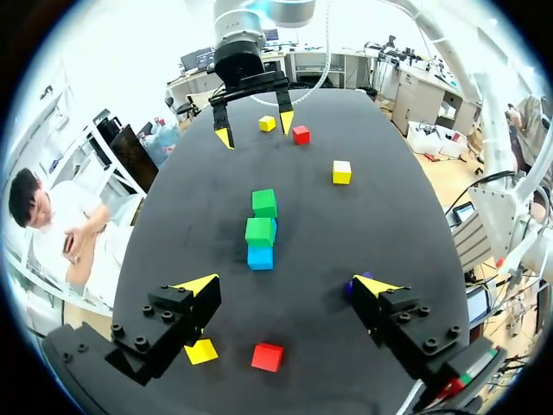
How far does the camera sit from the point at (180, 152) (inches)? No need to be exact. 18 in
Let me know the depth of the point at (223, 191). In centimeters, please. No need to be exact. 35 cm
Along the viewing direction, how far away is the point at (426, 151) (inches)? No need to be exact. 56 in
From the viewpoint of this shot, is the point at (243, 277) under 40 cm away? yes
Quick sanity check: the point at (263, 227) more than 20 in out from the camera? no
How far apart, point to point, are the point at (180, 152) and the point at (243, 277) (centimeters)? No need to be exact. 43 cm
